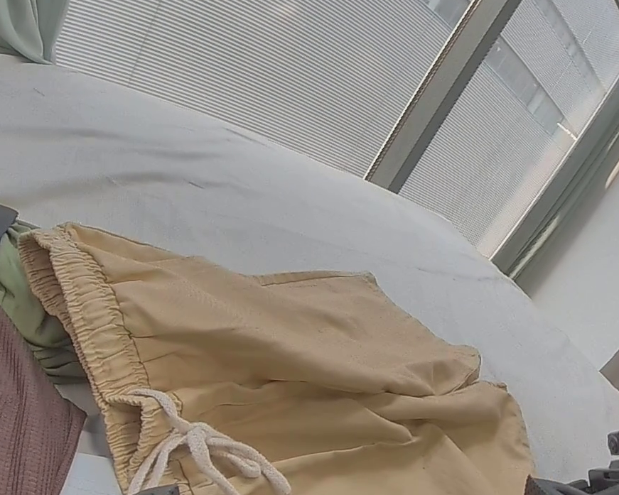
How do the spot at pixel (x=257, y=315) and the spot at pixel (x=559, y=13) compare, which is closer to the camera?
=> the spot at pixel (x=257, y=315)
Camera-to-spot at pixel (x=149, y=317) range, in metres?
=> 0.21 m
Find which of the spot at pixel (x=97, y=225) and the spot at pixel (x=552, y=32) lies farther from the camera.
=> the spot at pixel (x=552, y=32)
